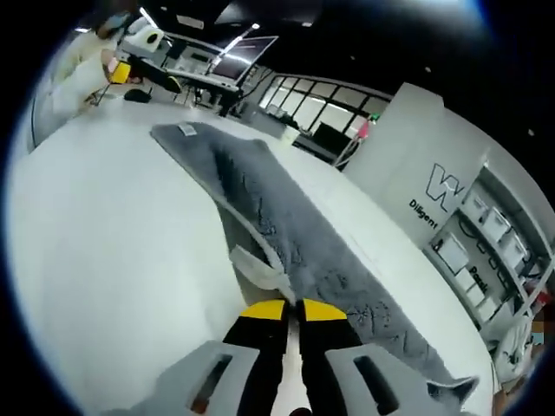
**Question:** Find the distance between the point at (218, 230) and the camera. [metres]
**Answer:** 0.16

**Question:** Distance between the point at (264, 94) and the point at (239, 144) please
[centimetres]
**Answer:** 681

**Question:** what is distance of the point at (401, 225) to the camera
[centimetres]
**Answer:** 220

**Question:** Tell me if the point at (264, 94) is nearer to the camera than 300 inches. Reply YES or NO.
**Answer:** YES

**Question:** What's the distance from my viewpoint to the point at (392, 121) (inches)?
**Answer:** 86

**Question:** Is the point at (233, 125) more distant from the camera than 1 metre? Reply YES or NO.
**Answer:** NO

